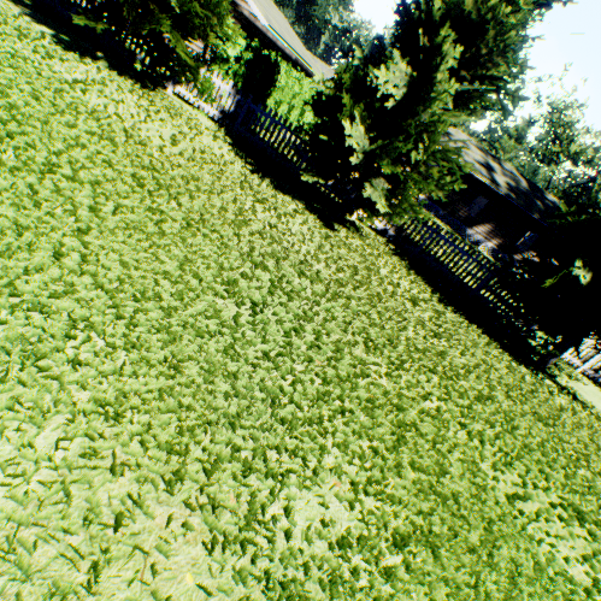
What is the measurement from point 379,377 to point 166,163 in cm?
549

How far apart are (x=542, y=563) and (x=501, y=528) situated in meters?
0.52

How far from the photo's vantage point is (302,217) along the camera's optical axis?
9.79 metres

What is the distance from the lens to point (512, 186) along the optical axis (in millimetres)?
33163

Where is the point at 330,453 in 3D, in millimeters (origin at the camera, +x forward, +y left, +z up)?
(3614, -276, -1458)

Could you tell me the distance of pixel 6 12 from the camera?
364 inches

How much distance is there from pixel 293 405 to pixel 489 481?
299cm

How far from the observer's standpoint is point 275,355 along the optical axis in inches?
171

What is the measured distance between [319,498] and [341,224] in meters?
9.38

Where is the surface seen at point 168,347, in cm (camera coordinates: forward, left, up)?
(348, 124, -44)

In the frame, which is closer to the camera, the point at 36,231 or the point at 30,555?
the point at 30,555

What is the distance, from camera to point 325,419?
401 cm

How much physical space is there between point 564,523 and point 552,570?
4.05ft

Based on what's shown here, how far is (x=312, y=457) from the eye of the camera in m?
3.47

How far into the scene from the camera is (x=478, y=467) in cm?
492

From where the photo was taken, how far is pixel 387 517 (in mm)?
3300

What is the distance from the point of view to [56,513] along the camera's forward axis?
6.51 feet

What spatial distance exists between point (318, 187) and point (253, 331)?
380 inches

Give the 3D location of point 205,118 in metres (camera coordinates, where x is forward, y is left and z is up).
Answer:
(12.77, 3.16, 5.93)

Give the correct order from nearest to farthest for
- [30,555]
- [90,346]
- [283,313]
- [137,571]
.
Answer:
1. [30,555]
2. [137,571]
3. [90,346]
4. [283,313]

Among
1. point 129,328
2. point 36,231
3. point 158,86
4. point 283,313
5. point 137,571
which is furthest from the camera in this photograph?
point 158,86

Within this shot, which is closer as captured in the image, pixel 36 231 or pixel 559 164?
pixel 36 231

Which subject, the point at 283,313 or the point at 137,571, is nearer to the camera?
the point at 137,571
